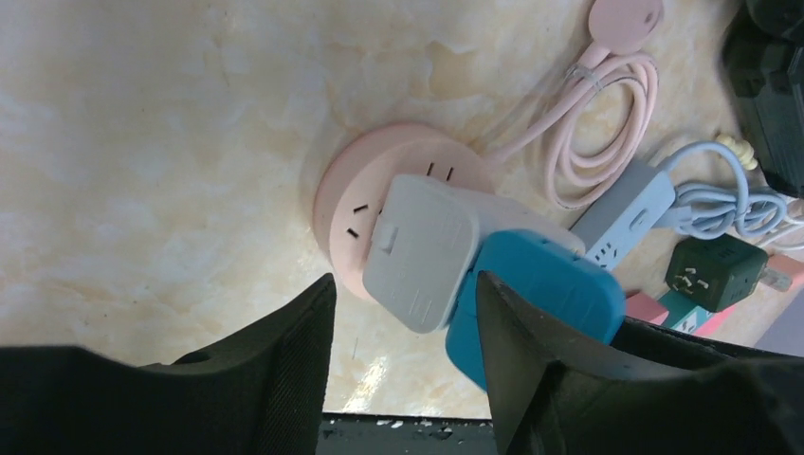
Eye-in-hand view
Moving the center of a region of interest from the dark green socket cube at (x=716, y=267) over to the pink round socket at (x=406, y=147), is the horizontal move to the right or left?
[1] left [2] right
[1]
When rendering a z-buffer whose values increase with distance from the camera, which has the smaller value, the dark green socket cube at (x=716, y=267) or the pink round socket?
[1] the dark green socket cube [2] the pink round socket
[2]
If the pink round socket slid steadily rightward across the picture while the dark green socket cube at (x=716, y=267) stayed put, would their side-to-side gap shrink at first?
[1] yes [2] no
[1]
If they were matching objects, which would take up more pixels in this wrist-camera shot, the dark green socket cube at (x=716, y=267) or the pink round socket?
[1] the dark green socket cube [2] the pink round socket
[2]
